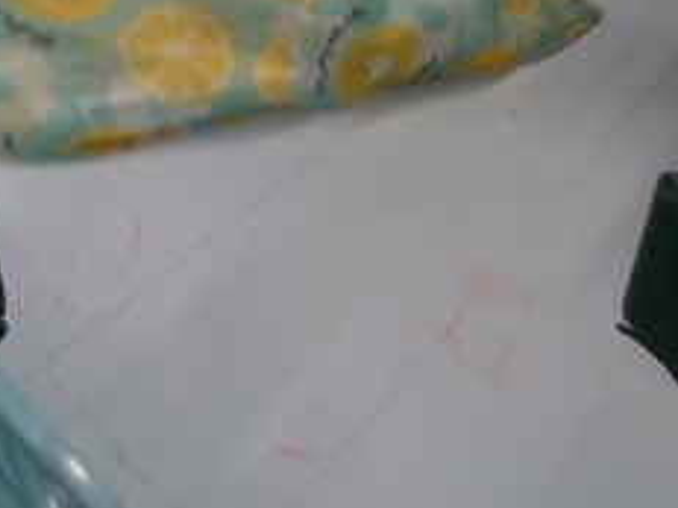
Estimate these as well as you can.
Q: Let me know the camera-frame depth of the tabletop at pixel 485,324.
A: 26.1 cm
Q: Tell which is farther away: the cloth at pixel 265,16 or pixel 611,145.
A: pixel 611,145
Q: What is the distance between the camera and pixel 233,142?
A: 28.5 cm
